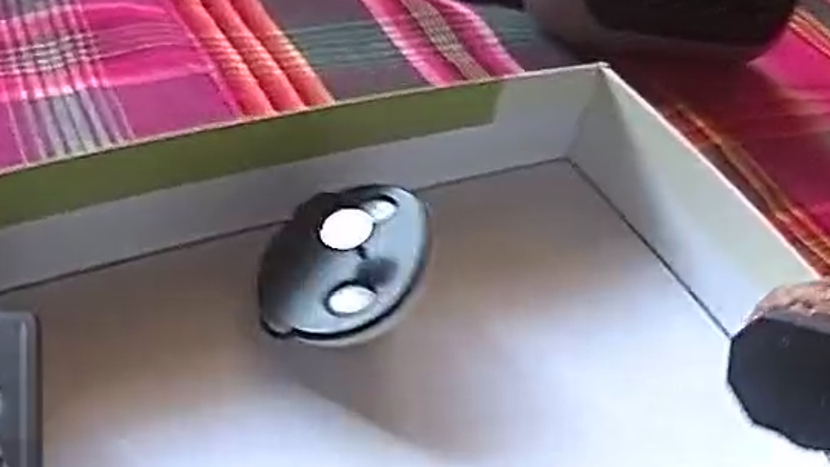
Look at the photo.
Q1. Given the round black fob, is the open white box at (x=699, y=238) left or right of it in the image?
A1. Right.

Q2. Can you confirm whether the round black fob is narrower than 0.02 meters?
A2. No.

